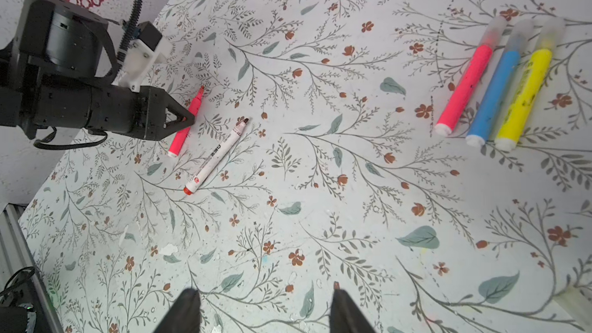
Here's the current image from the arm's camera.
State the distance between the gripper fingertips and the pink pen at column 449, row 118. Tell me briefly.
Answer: Estimated at 26.6 cm.
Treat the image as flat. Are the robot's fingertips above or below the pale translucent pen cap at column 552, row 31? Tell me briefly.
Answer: The robot's fingertips appear below the pale translucent pen cap at column 552, row 31 in the image.
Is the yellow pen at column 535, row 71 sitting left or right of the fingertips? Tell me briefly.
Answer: My answer: right.
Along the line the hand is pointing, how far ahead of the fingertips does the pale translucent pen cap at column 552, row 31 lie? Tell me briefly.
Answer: Roughly 21.8 cm ahead of the tips.
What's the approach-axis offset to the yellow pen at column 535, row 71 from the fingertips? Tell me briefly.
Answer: 19.2 cm more.
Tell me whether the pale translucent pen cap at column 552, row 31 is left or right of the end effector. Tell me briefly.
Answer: Right!
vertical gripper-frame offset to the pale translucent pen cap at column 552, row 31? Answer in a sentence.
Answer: I'd say 5.9 cm up.
